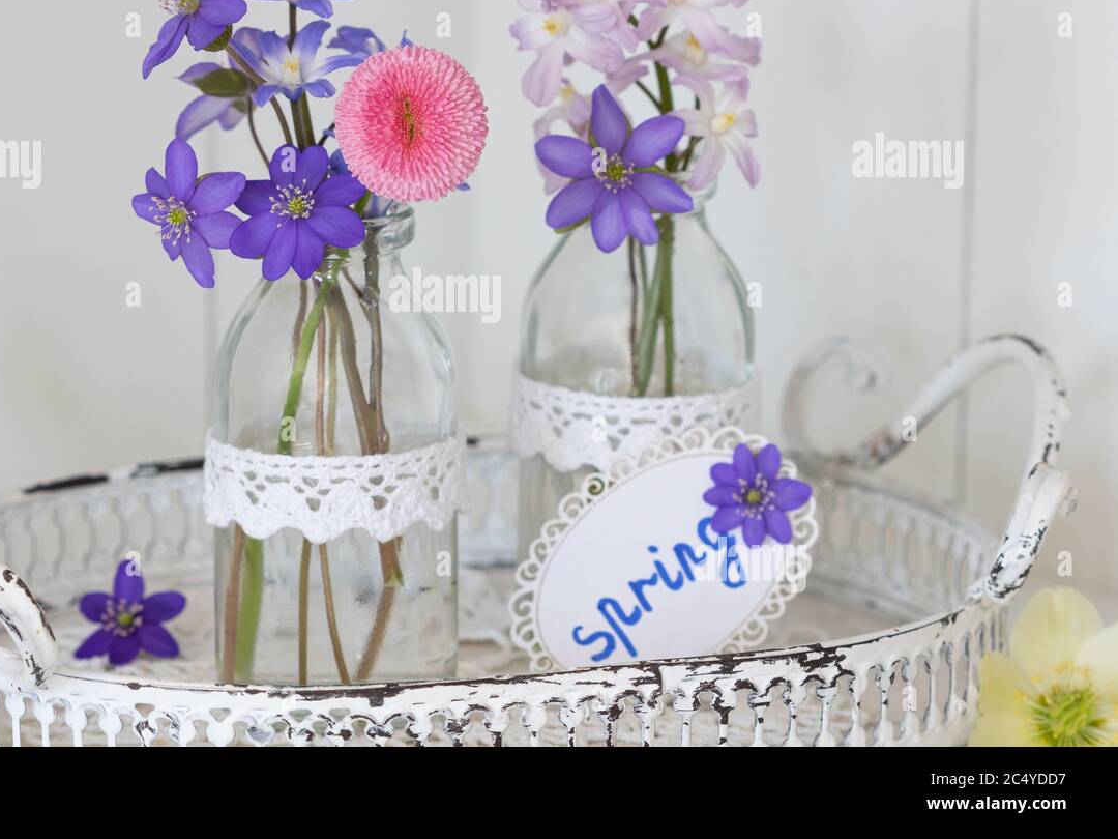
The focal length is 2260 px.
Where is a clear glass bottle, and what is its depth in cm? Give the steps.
Position in the image: (337, 413)
Opposite edges: (329, 681), (370, 220)
Span in the image = sqrt((370 - 329)**2 + (681 - 220)**2) = 463 px
True span ~ 11.7 cm
Distance from the camera = focal length * true span / span in the image = 2260 * 11.7 / 463 = 57.1 cm
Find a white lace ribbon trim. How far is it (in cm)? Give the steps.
Position in the image: (332, 490)
Opposite edges: (203, 493), (464, 488)
Span in the image = sqrt((464 - 203)**2 + (493 - 488)**2) = 261 px
True span ~ 6.5 cm
Distance from the camera = focal length * true span / span in the image = 2260 * 6.5 / 261 = 56.3 cm
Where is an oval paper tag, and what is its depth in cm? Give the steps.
Position in the image: (668, 556)
Opposite edges: (511, 632), (807, 486)
Span in the image = sqrt((807 - 511)**2 + (632 - 486)**2) = 330 px
True span ~ 8.8 cm
Distance from the camera = focal length * true span / span in the image = 2260 * 8.8 / 330 = 60.3 cm
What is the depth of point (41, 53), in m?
0.720
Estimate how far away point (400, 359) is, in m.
0.576
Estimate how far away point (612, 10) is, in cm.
59.9
